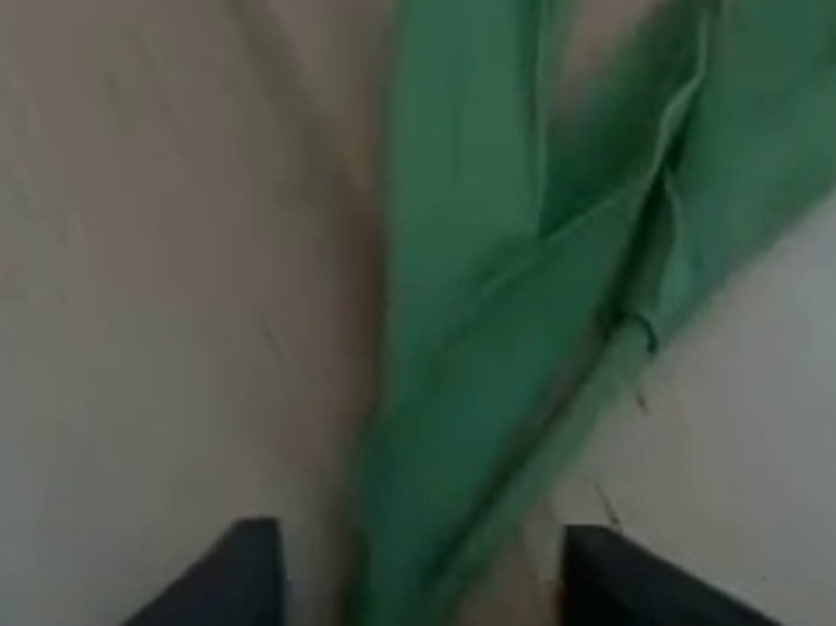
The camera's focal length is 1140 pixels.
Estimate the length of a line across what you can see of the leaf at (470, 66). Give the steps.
Actual size: about 1.7 cm
Opposite edges: (397, 65), (537, 68)
Size in the image = sqrt((537 - 397)^2 + (68 - 65)^2) = 140 px
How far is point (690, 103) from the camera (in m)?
0.134
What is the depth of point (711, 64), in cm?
13.8
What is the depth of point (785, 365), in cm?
13.2
